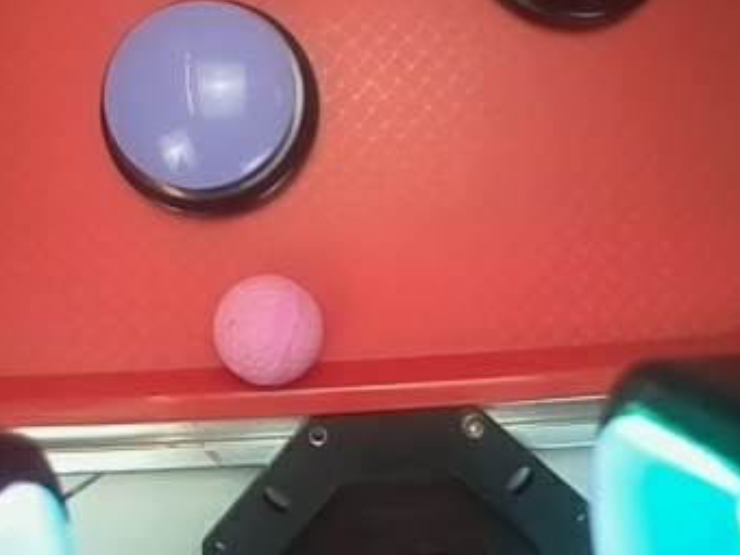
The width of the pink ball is 39 mm.
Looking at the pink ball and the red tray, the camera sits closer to the pink ball.
